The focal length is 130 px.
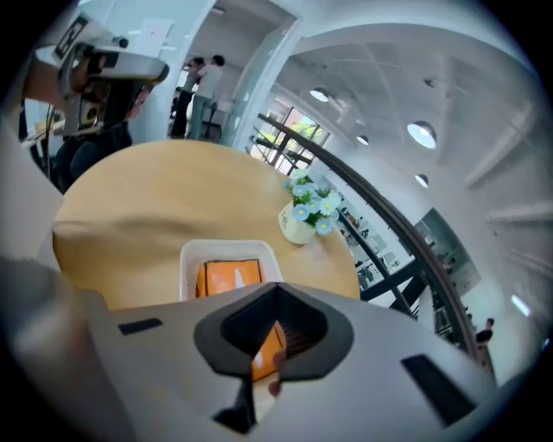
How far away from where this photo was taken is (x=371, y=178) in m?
4.763

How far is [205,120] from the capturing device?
234.8cm

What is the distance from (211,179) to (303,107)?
4.975 m

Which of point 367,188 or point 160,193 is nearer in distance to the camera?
point 160,193

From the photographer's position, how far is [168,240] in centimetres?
20.0

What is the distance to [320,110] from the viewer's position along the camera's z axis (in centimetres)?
361.3

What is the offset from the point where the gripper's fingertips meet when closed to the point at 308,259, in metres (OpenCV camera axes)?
(0.098, 0.066, 0.249)

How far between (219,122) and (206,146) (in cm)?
315.9

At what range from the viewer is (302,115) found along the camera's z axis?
443.2 centimetres

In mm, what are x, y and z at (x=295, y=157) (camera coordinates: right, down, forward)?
(900, -2869, 5819)

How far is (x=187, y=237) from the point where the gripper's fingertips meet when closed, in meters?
0.209

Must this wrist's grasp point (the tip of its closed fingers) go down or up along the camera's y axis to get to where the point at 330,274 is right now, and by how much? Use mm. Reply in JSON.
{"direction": "down", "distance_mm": 114}

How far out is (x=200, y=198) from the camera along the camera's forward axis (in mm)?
311

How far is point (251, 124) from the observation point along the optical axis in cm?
140.9

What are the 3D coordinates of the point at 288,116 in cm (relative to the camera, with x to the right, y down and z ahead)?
(44.1, -402.4, 436.0)

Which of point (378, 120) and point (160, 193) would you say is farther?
point (378, 120)

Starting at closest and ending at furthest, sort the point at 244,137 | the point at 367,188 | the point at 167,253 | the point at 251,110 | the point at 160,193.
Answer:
the point at 167,253, the point at 160,193, the point at 367,188, the point at 251,110, the point at 244,137

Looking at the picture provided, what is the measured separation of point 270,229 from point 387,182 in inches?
239.03

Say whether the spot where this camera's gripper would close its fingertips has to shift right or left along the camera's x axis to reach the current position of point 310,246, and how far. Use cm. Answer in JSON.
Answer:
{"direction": "right", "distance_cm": 11.3}

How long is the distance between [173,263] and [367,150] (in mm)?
6899

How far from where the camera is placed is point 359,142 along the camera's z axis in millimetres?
4971

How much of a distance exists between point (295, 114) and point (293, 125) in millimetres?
477

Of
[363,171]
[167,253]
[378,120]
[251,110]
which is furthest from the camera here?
[363,171]

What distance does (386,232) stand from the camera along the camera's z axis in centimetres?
471.9

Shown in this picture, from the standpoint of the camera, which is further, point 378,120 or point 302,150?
point 302,150

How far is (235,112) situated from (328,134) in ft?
18.027

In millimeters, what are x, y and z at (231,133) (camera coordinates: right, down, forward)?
(-652, -1203, 1604)
